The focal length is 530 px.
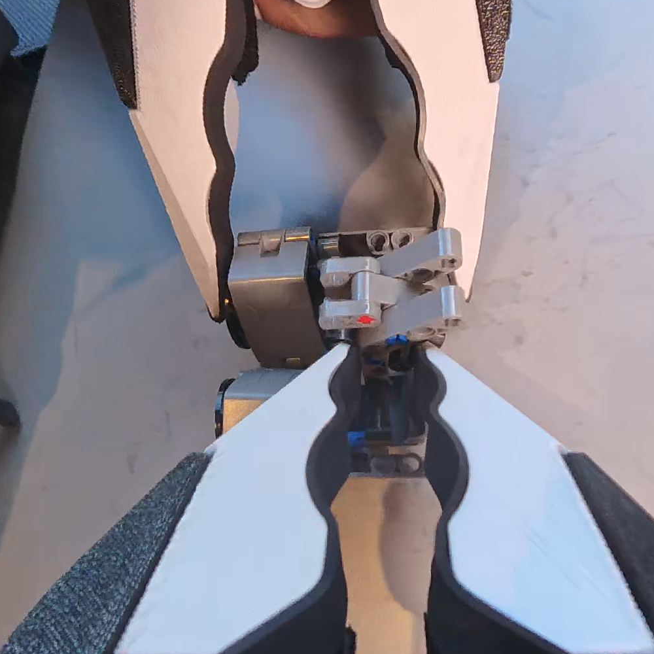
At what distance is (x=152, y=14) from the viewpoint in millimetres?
157

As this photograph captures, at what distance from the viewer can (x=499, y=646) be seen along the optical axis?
0.198ft

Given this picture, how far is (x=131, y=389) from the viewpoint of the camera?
231 mm

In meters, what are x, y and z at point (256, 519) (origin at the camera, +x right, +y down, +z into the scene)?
(-0.010, 0.031, 0.080)

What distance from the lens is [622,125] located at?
0.190m

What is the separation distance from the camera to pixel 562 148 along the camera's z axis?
0.644 feet

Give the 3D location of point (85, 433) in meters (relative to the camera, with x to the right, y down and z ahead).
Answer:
(-0.099, 0.049, 0.231)

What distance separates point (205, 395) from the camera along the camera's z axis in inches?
8.52

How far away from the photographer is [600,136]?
0.192 m

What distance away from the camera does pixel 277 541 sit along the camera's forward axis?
7.5 centimetres

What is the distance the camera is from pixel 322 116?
0.797 ft
